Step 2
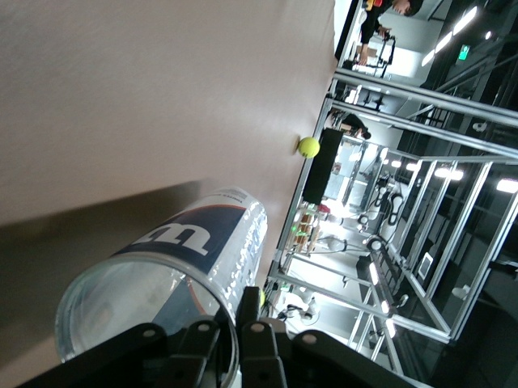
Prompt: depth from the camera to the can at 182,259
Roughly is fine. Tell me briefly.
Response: 142 mm.

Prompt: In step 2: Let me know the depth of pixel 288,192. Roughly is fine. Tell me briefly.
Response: 1138 mm from the camera.

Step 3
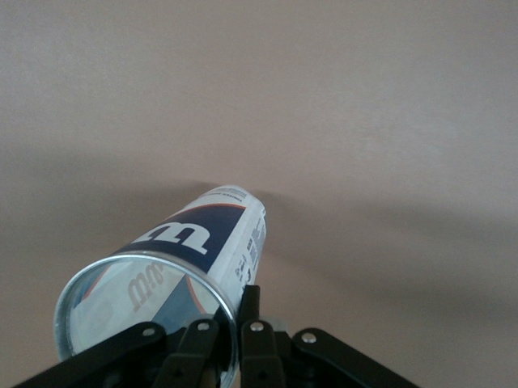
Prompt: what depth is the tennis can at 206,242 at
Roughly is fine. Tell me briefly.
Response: Depth: 158 mm.

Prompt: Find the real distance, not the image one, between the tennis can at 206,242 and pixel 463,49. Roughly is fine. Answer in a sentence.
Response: My estimate is 390 mm.

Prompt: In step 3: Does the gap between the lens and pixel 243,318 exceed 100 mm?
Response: Yes.

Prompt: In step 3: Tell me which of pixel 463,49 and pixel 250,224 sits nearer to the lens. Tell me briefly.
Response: Going with pixel 250,224.

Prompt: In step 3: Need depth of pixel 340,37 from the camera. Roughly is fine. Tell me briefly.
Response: Around 352 mm.

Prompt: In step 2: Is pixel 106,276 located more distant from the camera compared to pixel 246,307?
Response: Yes.

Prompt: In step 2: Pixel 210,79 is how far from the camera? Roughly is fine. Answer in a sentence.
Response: I'd say 258 mm.

